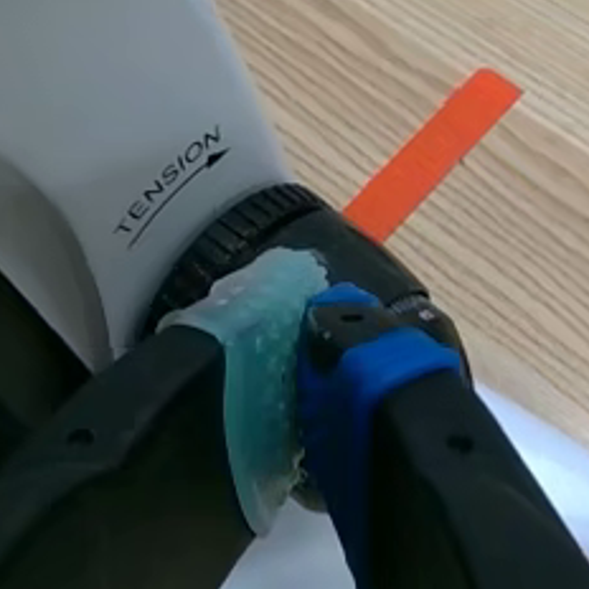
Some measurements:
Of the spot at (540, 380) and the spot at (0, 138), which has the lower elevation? The spot at (540, 380)
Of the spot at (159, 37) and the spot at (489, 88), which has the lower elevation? The spot at (489, 88)
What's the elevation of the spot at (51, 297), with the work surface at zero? Approx. 17.1 centimetres
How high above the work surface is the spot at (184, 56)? Approx. 19.6 centimetres
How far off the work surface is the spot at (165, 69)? Approx. 19.7 centimetres
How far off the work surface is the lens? Approx. 31.8 centimetres
